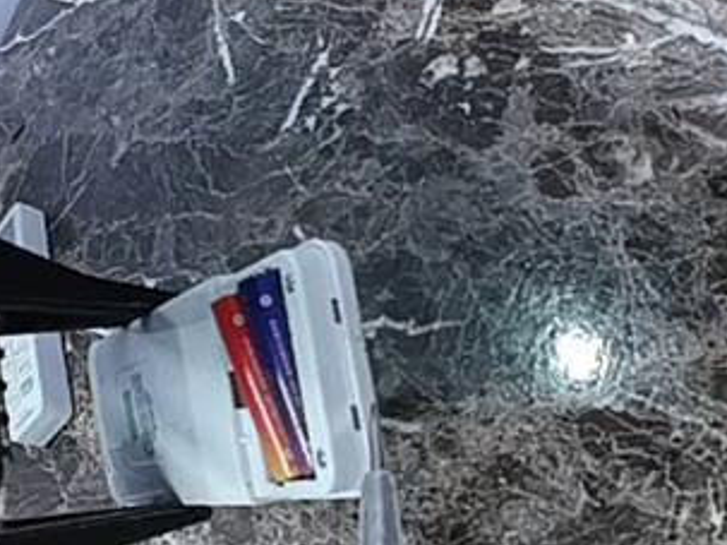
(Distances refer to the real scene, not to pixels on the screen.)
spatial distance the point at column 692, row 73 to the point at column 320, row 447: 0.159 m
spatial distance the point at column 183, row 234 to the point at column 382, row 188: 0.113 m
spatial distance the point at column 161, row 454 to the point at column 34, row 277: 0.061 m
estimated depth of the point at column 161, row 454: 0.220 m
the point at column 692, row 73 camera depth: 0.230 m
